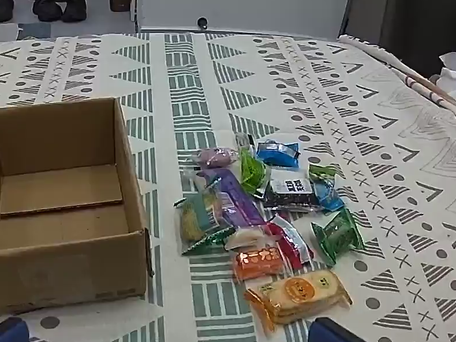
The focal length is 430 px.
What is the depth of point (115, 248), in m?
0.326
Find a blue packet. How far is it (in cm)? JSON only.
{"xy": [271, 152], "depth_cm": 53.3}
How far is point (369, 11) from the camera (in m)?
1.485
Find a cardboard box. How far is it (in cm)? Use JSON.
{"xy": [53, 220], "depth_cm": 44.8}
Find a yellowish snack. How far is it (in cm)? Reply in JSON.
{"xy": [284, 301], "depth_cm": 37.9}
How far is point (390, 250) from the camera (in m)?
0.448
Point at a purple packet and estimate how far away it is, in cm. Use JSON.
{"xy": [239, 209], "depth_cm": 44.4}
